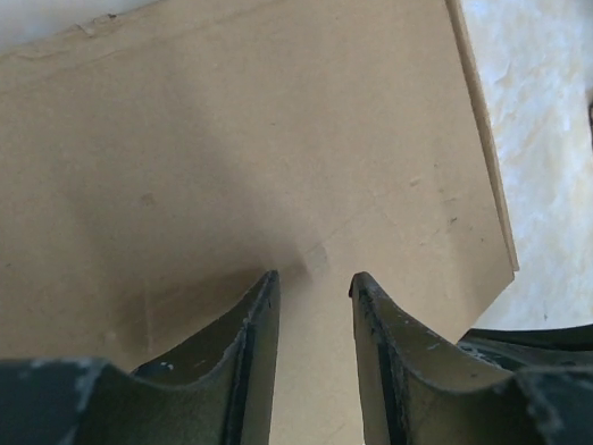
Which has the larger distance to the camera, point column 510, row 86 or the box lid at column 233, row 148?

Point column 510, row 86.

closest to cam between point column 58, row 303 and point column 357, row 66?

Point column 58, row 303.

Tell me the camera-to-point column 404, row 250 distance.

Around 0.189 m.

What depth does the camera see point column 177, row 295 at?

Around 0.133 m.

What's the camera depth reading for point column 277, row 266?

Around 0.153 m.

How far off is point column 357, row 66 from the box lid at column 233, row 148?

Around 0.066 m.

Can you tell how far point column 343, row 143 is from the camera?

Around 0.170 m.

